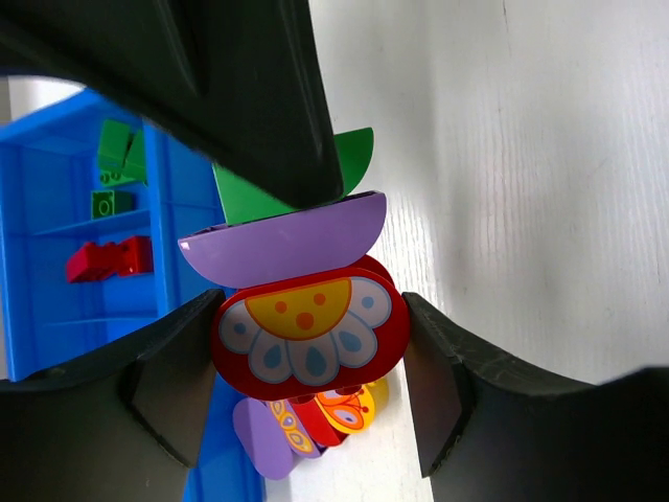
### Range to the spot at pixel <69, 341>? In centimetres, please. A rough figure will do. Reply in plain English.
Along the camera's viewing axis, the spot at pixel <69, 341> is 39cm out.

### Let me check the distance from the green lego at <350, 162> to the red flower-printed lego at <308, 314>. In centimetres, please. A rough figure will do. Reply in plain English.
The direct distance between the green lego at <350, 162> and the red flower-printed lego at <308, 314> works out to 5cm.

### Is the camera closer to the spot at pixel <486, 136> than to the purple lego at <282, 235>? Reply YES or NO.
NO.

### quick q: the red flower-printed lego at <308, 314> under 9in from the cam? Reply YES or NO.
YES.

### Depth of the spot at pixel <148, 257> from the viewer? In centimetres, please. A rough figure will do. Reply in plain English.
The estimated depth of the spot at pixel <148, 257> from the camera is 35cm.

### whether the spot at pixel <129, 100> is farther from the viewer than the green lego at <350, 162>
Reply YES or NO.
NO.

